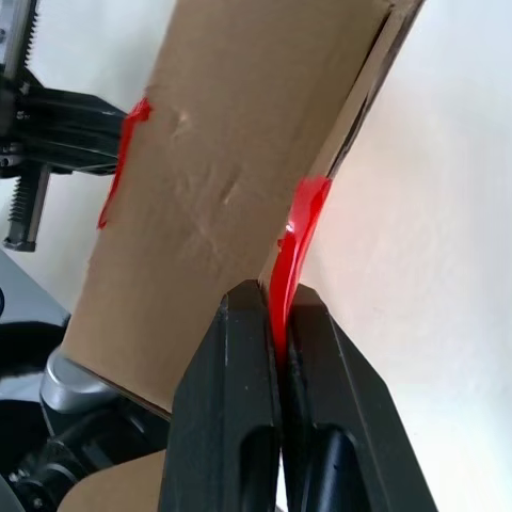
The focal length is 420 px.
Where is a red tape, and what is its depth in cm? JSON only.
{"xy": [312, 191], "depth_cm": 7.2}
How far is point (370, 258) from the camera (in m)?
0.21
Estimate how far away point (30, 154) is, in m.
0.18
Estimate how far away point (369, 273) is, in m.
0.21
